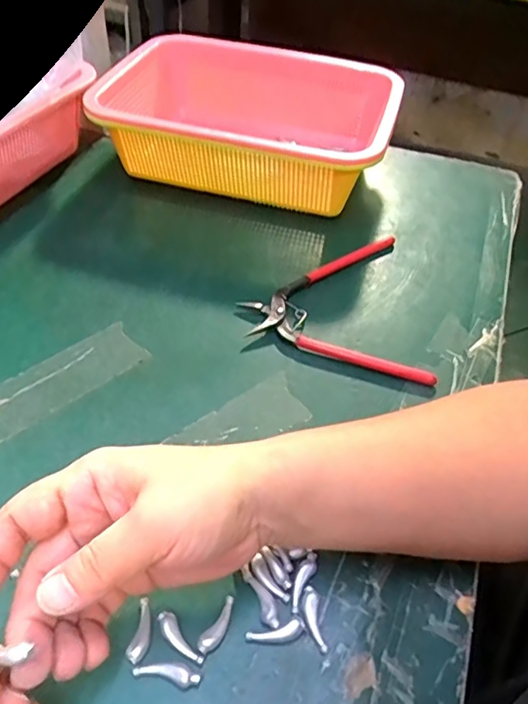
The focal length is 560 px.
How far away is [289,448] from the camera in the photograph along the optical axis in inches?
10.37

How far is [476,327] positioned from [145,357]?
249 mm

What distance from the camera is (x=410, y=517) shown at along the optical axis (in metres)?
0.26

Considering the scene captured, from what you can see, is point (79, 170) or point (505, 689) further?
point (79, 170)

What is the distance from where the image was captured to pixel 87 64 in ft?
1.69

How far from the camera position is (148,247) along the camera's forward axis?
47.4 centimetres

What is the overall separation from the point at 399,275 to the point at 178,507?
309mm

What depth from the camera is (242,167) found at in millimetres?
480

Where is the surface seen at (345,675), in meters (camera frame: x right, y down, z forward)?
(0.039, 0.154, 0.264)

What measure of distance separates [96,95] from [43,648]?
0.43 metres

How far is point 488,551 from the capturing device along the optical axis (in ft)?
0.92

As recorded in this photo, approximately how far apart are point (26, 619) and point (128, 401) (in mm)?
163

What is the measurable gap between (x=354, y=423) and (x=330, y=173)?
0.25 m

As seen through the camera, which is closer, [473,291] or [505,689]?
[505,689]

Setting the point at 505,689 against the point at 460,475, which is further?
the point at 505,689

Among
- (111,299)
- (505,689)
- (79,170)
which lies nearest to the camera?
(505,689)

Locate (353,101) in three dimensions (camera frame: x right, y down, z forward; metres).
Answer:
(0.090, -0.252, 0.559)

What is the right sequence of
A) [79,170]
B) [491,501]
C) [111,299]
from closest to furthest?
[491,501] → [111,299] → [79,170]

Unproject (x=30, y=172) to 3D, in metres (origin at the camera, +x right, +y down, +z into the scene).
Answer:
(-0.211, -0.162, 0.501)

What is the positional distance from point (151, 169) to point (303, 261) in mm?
169

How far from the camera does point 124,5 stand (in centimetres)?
151.0

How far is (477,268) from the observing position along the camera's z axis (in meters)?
0.48

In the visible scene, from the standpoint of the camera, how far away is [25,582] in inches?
9.08
